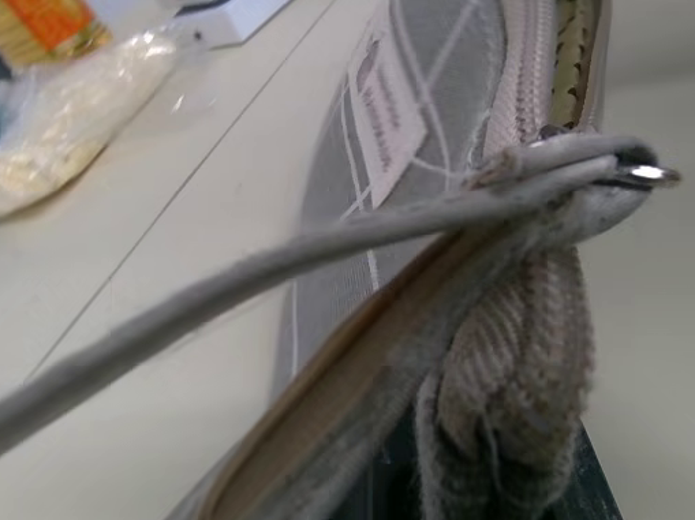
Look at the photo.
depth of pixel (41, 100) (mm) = 353
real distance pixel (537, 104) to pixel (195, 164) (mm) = 254
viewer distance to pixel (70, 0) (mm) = 504
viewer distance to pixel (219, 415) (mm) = 162
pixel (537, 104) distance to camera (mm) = 69
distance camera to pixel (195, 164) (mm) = 297
